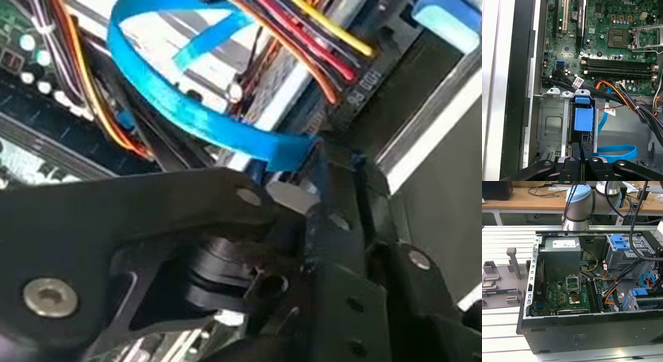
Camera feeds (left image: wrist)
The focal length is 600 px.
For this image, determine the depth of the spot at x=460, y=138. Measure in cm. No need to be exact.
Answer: About 28cm.
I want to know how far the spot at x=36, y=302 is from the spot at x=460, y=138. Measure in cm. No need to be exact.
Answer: About 25cm.
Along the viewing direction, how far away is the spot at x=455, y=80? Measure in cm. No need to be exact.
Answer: About 15cm.
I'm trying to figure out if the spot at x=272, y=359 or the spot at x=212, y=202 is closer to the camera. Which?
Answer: The spot at x=272, y=359.
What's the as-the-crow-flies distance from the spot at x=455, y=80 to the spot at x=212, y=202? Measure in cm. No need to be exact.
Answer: About 8cm.
